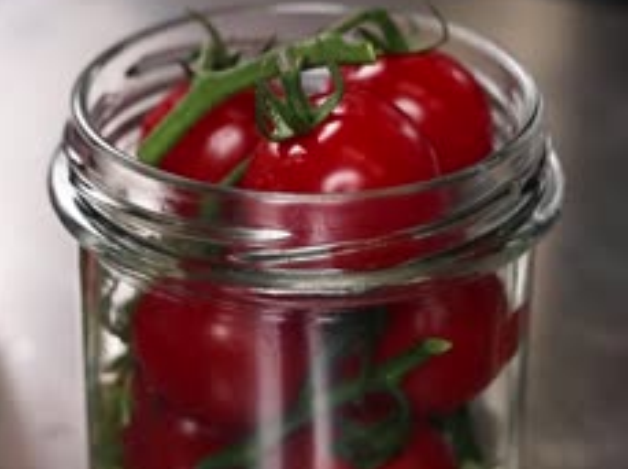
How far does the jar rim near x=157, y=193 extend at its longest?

The estimate for the length of the jar rim near x=157, y=193 is 3.5 in.

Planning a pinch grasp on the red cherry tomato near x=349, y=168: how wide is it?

Measured across, the red cherry tomato near x=349, y=168 comes to 1.3 in.

